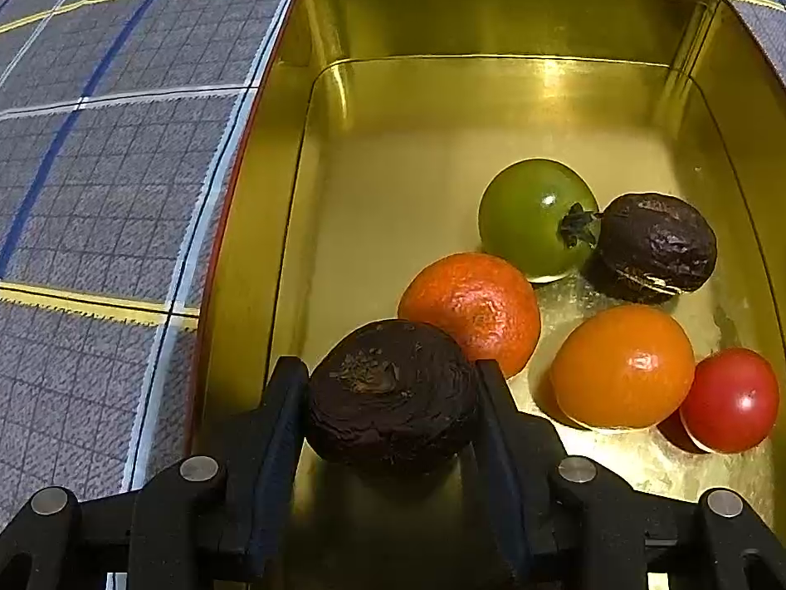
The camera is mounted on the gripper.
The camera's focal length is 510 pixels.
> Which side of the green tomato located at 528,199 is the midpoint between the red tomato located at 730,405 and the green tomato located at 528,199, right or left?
Right
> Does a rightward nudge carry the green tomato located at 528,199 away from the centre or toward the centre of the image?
Away from the centre
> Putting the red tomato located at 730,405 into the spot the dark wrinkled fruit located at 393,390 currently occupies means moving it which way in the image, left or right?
Left
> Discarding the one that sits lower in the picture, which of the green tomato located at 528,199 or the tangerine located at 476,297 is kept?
The green tomato
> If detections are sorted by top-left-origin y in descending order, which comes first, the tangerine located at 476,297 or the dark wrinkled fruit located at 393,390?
The dark wrinkled fruit
